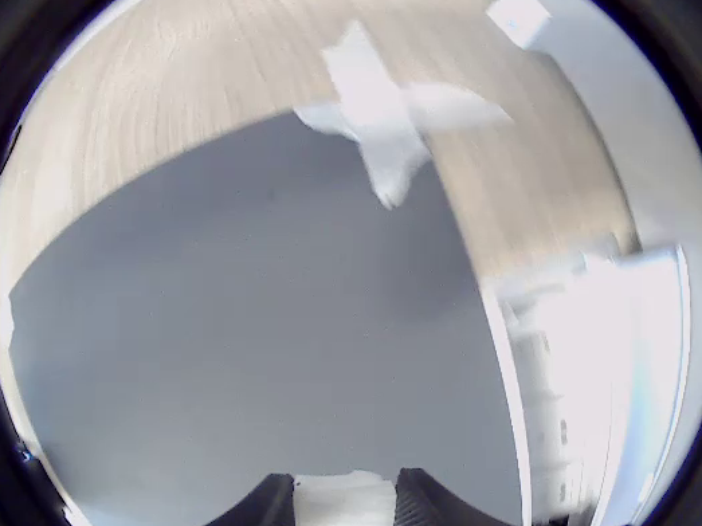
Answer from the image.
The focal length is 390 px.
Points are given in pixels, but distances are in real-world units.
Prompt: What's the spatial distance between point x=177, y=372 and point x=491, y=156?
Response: The distance is about 7.4 inches.

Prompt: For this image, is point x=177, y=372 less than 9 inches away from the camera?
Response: Yes

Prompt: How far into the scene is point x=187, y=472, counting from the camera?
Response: Estimated at 5.9 inches.

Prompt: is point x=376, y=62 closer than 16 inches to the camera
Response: Yes

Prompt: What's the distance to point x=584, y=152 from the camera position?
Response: It's roughly 7.1 inches from the lens.

